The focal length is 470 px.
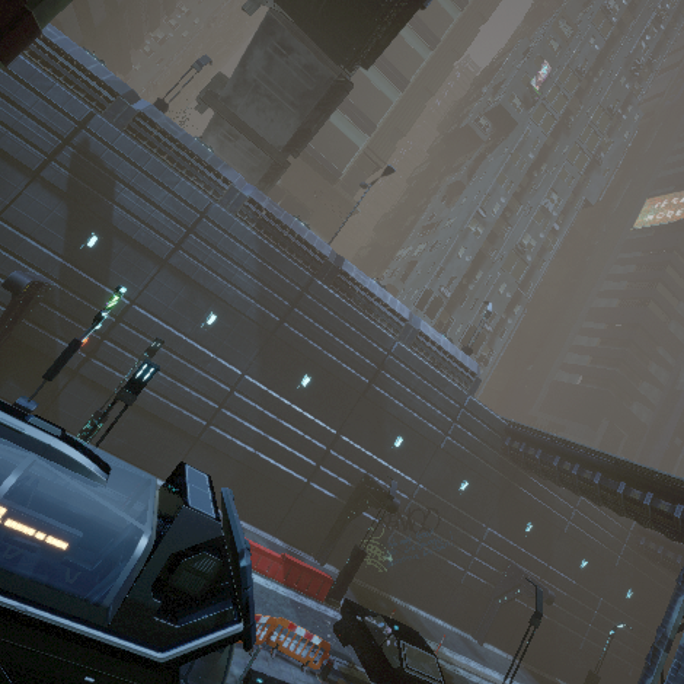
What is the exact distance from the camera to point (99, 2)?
128 feet

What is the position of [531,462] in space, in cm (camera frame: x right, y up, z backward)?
(1103, -684, -2658)

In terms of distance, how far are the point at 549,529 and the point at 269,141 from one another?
30.5 meters

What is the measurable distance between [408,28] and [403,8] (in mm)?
31885

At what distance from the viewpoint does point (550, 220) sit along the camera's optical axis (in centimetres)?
4676

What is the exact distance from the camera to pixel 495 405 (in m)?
61.8

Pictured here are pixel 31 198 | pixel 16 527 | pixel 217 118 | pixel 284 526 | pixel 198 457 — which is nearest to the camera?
pixel 16 527

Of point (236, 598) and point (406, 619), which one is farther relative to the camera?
point (406, 619)

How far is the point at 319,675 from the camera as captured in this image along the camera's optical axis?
1525cm

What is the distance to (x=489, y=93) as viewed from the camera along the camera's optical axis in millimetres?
51711

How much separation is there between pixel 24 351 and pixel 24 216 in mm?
5649

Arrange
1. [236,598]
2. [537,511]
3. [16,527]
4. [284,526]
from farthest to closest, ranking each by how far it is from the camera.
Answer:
1. [537,511]
2. [284,526]
3. [236,598]
4. [16,527]

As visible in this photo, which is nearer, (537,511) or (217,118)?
(217,118)

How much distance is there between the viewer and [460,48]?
157ft

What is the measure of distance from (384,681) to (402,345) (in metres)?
15.9

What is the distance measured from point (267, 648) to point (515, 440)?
62.5 feet

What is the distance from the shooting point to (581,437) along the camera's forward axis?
5144 centimetres

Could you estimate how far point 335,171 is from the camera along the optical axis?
4150cm

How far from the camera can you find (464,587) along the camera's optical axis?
29.3 metres

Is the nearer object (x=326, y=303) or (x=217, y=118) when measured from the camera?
(x=326, y=303)

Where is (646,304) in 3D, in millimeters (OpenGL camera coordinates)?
(38424, 4694, -54954)

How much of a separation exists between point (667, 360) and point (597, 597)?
36.0 m

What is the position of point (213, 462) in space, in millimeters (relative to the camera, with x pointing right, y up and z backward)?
(-6075, -5674, -23788)
